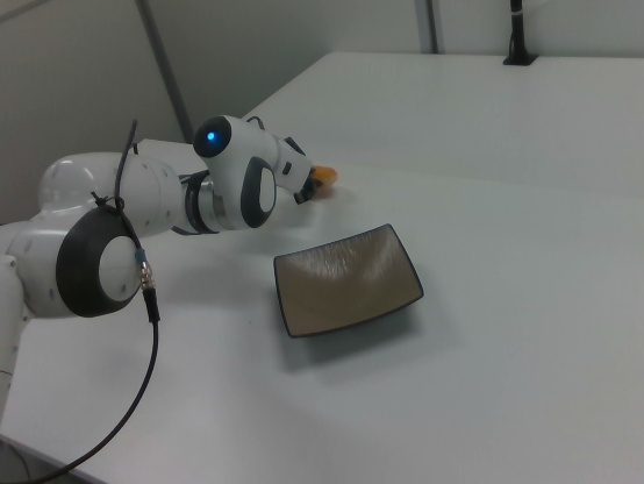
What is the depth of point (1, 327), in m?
0.659
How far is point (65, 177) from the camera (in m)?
0.793
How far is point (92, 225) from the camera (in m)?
0.734
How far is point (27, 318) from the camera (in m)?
0.728
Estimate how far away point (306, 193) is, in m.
1.305
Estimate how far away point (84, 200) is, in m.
0.788
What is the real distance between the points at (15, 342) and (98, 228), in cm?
13.4
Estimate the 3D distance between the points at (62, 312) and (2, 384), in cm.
9.7
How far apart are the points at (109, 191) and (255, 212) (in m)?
0.314
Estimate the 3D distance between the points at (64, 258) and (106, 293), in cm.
5.4
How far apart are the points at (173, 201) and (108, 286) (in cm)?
19.4
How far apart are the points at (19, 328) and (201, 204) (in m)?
0.443
